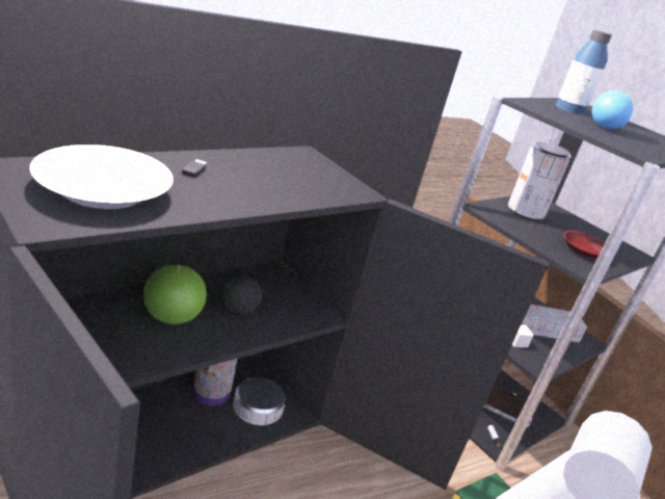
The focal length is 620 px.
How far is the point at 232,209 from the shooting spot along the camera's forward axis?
73.4 centimetres

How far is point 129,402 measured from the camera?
17.18 inches

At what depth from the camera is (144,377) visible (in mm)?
758

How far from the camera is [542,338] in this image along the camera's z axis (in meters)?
1.101

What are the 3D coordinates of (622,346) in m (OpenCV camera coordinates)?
(0.531, 0.178, 1.128)

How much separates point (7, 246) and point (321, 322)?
466 millimetres

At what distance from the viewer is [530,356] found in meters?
1.042

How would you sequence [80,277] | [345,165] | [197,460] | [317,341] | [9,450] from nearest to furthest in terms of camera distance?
1. [9,450]
2. [80,277]
3. [197,460]
4. [317,341]
5. [345,165]

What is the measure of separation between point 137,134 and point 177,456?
0.635 meters

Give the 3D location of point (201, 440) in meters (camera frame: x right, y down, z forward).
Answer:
(-0.206, 0.298, 0.965)

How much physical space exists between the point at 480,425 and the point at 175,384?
56.1cm

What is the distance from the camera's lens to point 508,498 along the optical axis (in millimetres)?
665

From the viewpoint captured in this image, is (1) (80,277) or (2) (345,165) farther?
(2) (345,165)

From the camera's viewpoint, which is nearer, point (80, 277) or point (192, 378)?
point (80, 277)

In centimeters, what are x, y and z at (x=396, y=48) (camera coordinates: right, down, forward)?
(14.4, -45.4, 139.3)

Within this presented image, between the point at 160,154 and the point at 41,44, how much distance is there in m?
0.426

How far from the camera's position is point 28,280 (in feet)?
1.766

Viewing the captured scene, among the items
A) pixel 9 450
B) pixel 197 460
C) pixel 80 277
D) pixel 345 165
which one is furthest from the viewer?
pixel 345 165

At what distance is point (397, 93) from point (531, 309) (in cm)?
62.6

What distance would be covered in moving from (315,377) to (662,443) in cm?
61.4

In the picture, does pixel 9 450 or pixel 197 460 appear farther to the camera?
pixel 197 460

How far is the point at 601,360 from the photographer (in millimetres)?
1135

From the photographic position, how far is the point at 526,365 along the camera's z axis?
39.97 inches
